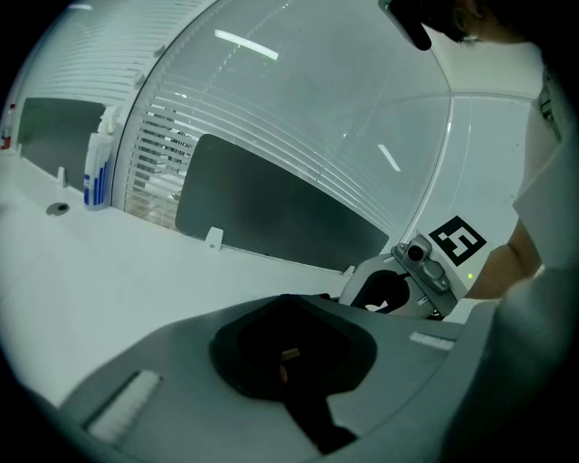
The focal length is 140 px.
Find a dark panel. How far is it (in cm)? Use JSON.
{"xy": [272, 217], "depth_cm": 35.2}
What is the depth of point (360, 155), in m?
0.40
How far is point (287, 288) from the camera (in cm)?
34.0
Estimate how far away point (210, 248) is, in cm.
31.9
